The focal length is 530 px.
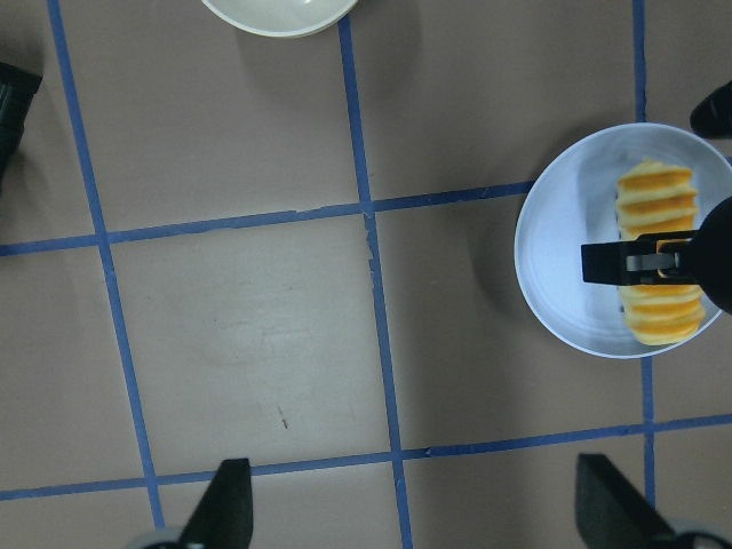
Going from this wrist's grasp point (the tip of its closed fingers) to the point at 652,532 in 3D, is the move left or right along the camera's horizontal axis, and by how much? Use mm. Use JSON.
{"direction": "right", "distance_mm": 46}

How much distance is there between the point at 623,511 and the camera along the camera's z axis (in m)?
0.117

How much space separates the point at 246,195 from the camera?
0.468 m

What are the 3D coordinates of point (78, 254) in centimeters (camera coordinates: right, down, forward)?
(-26.2, -2.0, 47.9)

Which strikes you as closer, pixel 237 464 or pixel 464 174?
pixel 237 464

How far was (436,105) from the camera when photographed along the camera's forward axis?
454mm

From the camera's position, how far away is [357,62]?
44.7cm

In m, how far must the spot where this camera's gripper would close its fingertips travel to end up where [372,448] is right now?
0.367

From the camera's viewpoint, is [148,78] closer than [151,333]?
Yes

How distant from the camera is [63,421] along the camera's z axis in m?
0.508

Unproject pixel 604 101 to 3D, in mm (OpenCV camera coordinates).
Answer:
(201, -150, 453)

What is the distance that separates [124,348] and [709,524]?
59.5 centimetres

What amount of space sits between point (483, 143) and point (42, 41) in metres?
0.383

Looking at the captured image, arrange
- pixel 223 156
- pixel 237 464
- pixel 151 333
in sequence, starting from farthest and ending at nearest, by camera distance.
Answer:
pixel 151 333 → pixel 223 156 → pixel 237 464

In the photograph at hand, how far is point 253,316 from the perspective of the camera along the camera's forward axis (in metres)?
0.488

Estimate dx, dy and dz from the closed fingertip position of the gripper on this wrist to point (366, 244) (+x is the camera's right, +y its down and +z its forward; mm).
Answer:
(-15, -87, 315)

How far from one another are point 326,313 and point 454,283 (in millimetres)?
120

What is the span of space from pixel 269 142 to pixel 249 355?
0.195 meters

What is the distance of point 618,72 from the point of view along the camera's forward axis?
0.448 metres

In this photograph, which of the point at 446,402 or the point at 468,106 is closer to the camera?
the point at 468,106

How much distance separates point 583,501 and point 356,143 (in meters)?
0.370

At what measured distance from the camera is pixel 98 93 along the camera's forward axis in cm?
45.3

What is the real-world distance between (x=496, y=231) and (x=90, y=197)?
361 millimetres

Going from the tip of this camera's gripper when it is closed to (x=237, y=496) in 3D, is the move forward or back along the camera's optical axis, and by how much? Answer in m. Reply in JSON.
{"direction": "back", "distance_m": 0.029}

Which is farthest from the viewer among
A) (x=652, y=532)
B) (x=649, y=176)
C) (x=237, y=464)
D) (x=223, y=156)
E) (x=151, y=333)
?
(x=151, y=333)

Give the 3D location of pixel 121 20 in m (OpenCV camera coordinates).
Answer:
(-0.207, -0.215, 0.442)

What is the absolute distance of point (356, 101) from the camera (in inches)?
17.85
